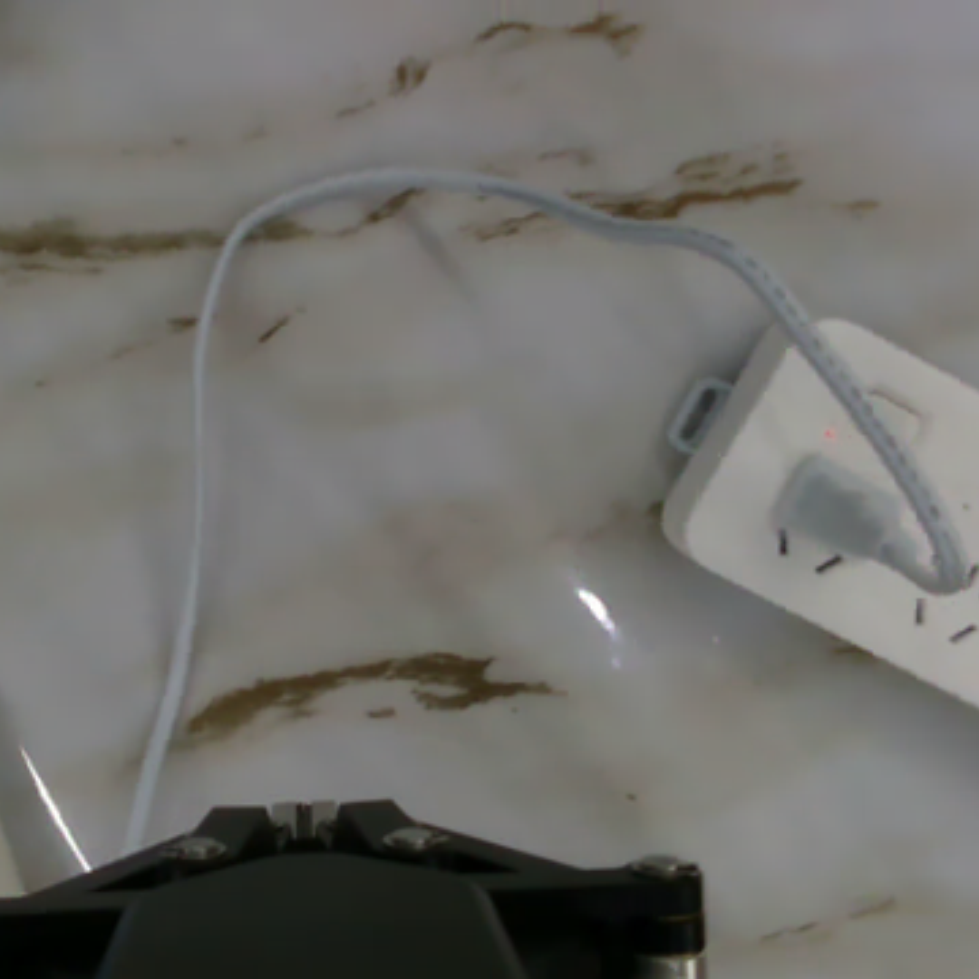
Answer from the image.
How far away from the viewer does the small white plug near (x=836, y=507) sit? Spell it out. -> thirty-two centimetres
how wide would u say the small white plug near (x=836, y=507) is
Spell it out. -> two centimetres
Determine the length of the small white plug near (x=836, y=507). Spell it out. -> four centimetres
